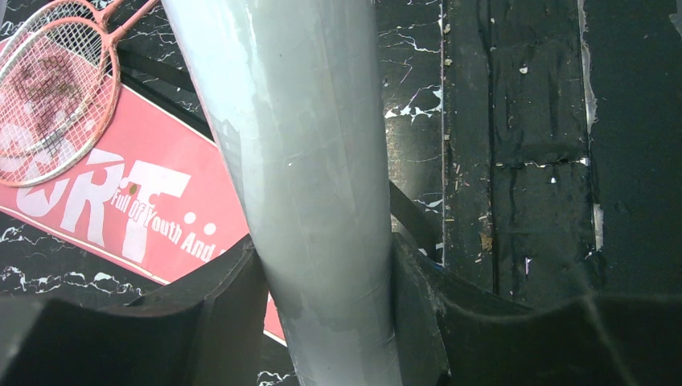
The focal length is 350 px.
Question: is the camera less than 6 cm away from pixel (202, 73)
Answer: No

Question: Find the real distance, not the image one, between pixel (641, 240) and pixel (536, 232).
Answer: Roughly 5.9 cm

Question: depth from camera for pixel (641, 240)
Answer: Roughly 22.3 cm

